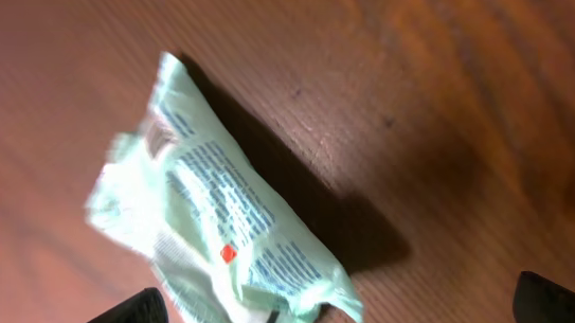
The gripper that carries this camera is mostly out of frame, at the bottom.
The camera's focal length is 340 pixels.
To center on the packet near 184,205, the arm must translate left.
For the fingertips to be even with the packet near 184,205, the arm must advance 4 centimeters.
